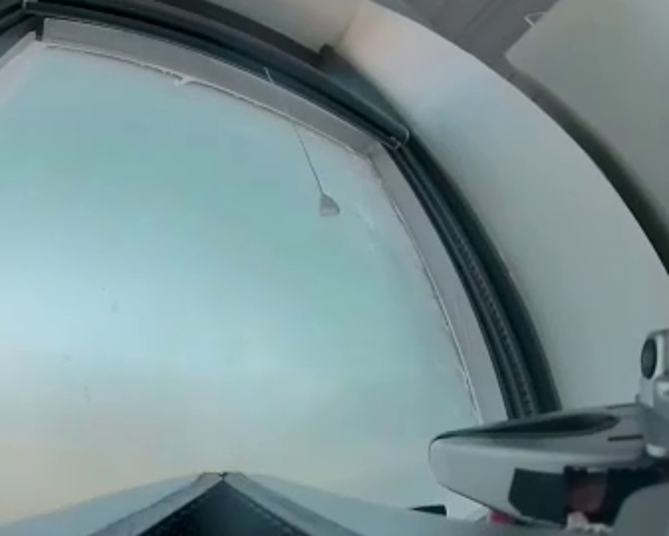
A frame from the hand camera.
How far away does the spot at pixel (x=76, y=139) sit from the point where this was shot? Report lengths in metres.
0.248 metres

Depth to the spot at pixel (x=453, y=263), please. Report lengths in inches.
23.2 inches

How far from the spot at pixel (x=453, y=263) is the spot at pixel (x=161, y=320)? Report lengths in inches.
20.7 inches

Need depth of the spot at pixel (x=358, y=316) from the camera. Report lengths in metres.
0.384 metres

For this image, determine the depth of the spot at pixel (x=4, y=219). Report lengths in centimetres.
15.0 centimetres

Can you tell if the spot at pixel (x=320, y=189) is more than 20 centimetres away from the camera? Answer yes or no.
Yes

